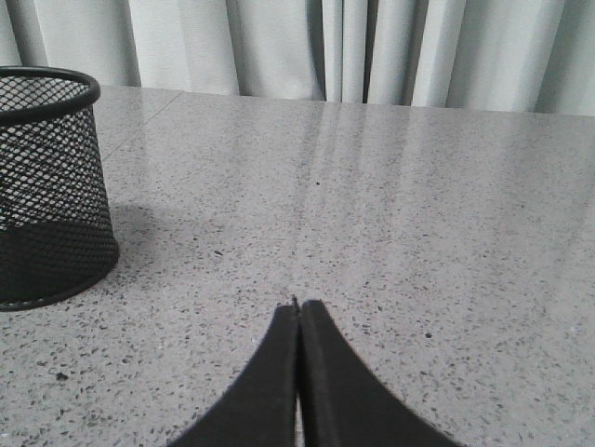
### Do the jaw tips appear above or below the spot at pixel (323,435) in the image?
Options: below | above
above

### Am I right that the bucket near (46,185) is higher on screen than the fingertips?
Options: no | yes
yes

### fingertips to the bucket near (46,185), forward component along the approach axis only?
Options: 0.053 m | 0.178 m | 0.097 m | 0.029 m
0.097 m

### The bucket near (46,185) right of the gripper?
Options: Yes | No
No

